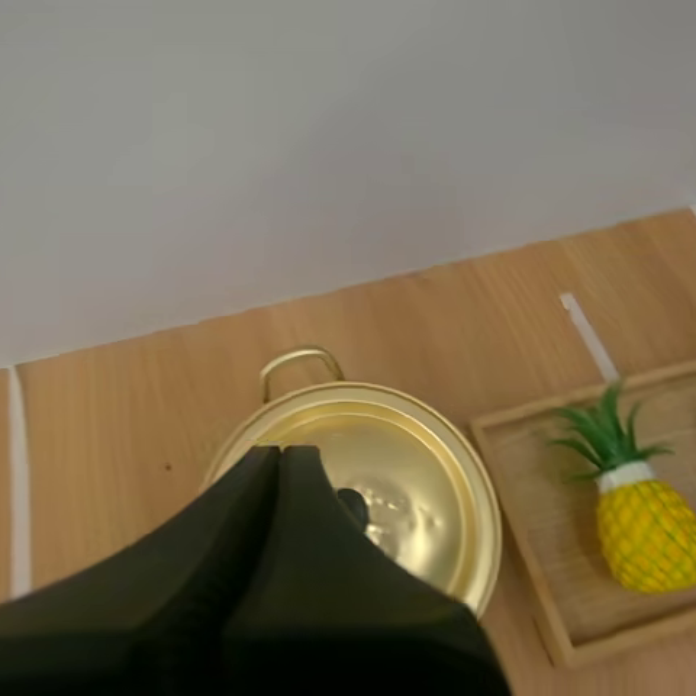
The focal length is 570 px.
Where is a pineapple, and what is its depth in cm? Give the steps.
Location: (654, 544)
Opposite edges: (593, 408), (677, 589)
Apparent span = sqrt((677 - 593)^2 + (589 - 408)^2) = 200 px
Actual span ≈ 11.5 cm
Depth = focal length * actual span / apparent span = 570 * 11.5 / 200 = 32.8 cm
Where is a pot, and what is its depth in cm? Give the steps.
Location: (387, 445)
Opposite edges: (256, 412), (501, 529)
Apparent span = sqrt((501 - 256)^2 + (529 - 412)^2) = 272 px
Actual span ≈ 15.8 cm
Depth = focal length * actual span / apparent span = 570 * 15.8 / 272 = 33.1 cm
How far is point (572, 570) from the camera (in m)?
0.365
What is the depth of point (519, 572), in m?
0.367
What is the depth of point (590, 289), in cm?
48.4
